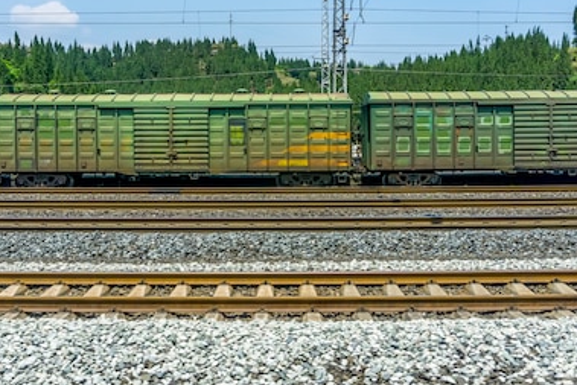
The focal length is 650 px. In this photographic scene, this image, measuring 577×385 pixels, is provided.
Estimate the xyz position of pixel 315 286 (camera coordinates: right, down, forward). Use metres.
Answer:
(0.39, 1.35, 9.47)

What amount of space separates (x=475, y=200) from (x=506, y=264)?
7102mm

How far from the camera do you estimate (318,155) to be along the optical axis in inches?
844

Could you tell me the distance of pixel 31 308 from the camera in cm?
832

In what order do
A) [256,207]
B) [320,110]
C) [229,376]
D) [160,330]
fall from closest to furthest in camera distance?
[229,376] < [160,330] < [256,207] < [320,110]

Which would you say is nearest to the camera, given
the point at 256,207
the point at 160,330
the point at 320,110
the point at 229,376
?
the point at 229,376

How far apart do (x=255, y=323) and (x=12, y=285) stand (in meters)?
3.96

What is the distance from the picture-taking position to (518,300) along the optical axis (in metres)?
8.52

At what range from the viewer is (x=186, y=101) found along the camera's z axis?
21.7 metres

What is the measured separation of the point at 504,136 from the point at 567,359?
16.1 metres

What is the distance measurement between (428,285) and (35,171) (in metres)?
16.5

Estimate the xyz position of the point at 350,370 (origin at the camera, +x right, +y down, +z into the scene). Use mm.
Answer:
(591, 1690, 6311)

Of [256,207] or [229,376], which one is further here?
[256,207]

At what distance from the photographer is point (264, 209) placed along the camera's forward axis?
52.8 feet

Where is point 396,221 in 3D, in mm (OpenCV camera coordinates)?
(2260, 597, 13725)

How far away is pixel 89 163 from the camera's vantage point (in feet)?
71.6

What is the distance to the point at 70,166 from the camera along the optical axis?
2183cm

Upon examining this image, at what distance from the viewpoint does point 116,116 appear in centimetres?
2173

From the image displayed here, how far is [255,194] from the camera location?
19.1 metres

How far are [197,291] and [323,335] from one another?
2.70 metres

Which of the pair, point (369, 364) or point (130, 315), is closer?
point (369, 364)

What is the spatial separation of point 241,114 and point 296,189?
378 cm

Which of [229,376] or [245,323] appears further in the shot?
[245,323]
